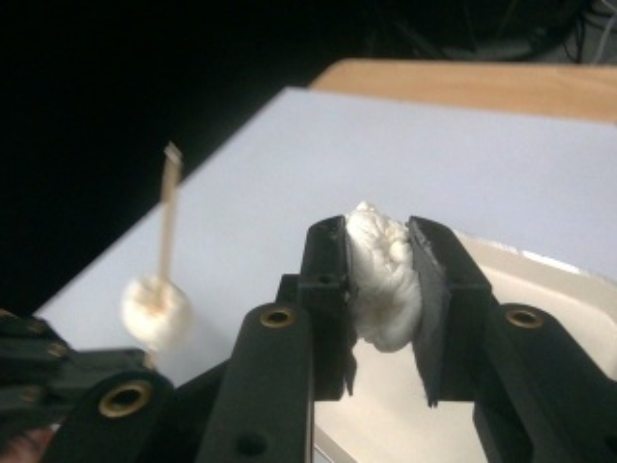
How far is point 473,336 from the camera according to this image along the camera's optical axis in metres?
0.07

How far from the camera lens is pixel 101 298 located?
1.420ft

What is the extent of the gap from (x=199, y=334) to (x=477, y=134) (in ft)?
0.91

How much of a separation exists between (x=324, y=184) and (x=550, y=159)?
186mm

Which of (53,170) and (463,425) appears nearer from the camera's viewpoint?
(463,425)

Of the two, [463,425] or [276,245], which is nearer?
[463,425]

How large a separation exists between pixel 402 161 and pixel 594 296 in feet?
0.64

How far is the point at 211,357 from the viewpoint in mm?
312

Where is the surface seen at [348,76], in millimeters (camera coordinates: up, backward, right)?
(206, -554, 53)

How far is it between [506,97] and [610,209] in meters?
0.18

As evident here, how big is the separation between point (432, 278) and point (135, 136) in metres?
0.81

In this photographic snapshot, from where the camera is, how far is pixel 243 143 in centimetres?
51.7

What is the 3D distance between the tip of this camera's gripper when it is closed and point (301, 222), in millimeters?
256

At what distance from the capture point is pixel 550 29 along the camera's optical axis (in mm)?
1334

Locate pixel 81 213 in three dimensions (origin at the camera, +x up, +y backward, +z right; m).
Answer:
(0.032, -0.763, -0.398)

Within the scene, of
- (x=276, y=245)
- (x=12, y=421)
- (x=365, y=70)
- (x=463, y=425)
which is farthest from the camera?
(x=365, y=70)

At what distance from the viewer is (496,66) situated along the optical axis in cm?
42.1

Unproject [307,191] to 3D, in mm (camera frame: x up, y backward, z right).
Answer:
(37, -392, 0)

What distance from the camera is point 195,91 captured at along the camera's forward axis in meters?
0.85

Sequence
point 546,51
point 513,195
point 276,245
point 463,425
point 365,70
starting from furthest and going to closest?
point 546,51, point 365,70, point 276,245, point 513,195, point 463,425

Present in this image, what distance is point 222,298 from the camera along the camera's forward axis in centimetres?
34.9

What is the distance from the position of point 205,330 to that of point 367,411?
0.15m

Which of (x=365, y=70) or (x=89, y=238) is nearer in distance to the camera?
(x=365, y=70)

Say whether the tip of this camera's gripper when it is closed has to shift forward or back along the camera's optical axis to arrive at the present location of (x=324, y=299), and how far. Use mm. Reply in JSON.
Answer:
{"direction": "back", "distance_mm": 34}

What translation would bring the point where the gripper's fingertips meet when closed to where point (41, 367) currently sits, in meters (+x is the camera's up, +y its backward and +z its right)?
(-0.054, -0.081, -0.134)

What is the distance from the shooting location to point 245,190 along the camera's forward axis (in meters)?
0.44

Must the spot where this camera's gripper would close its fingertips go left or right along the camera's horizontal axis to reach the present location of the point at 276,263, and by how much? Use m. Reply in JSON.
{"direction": "left", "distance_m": 0.041}
